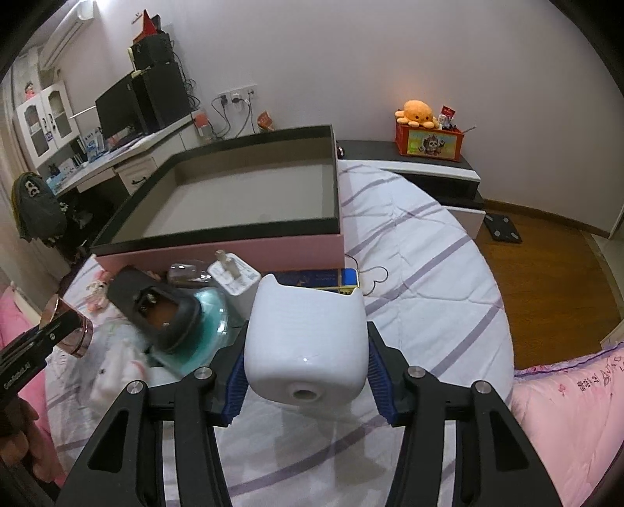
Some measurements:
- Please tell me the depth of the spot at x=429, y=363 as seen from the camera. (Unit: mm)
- 135 millimeters from the camera.
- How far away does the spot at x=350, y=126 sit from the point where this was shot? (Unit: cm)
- Roughly 113.7 centimeters from the viewpoint.
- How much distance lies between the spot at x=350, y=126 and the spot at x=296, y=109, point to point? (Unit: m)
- Straight line: 0.307 meters.
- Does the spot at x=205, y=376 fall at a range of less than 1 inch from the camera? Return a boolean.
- False
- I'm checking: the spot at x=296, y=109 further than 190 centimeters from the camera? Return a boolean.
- False
